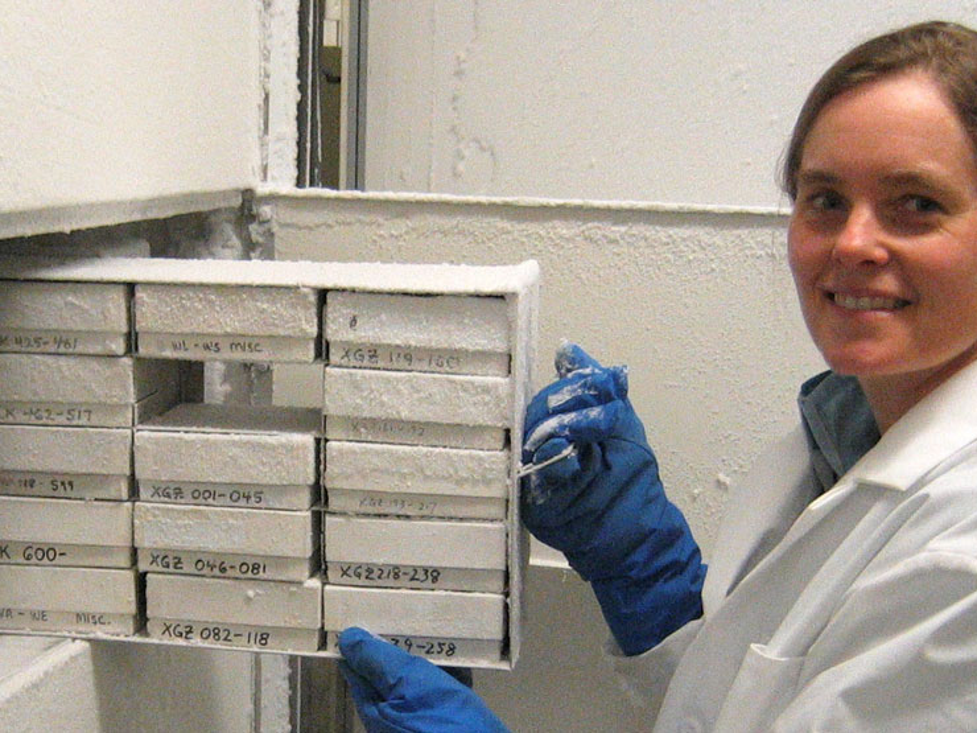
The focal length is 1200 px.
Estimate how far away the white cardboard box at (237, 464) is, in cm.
116.6
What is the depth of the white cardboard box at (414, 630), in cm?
119.3
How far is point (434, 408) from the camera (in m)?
1.148
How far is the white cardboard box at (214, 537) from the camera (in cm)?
117.6
